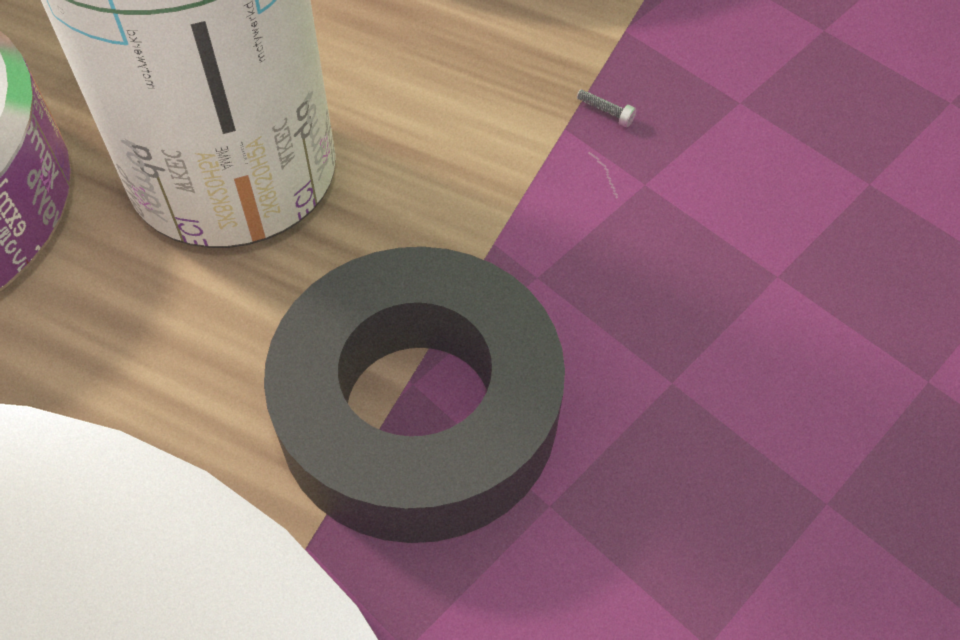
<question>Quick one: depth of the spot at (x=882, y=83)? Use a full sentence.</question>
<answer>Seen from the camera, the spot at (x=882, y=83) lies at a depth of 27.8 cm.</answer>
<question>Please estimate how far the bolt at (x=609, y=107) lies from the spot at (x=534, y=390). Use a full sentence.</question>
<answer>The real-world distance between the bolt at (x=609, y=107) and the spot at (x=534, y=390) is approximately 10.0 cm.</answer>
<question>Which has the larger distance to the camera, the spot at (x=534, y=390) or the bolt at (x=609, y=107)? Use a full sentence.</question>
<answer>Between the spot at (x=534, y=390) and the bolt at (x=609, y=107), the more distant from the lens is the bolt at (x=609, y=107).</answer>
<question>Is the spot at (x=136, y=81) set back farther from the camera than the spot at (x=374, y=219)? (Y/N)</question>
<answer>N</answer>
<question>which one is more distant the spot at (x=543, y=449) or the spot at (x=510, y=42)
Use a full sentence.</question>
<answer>Out of the spot at (x=543, y=449) and the spot at (x=510, y=42), the one further from the camera is the spot at (x=510, y=42).</answer>
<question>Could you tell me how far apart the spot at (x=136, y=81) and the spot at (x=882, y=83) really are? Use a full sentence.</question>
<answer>The distance of the spot at (x=136, y=81) from the spot at (x=882, y=83) is about 20.1 cm.</answer>
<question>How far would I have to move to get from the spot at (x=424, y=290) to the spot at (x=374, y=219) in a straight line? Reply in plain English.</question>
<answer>Straight-line distance, the spot at (x=424, y=290) to the spot at (x=374, y=219): 4.2 cm.</answer>
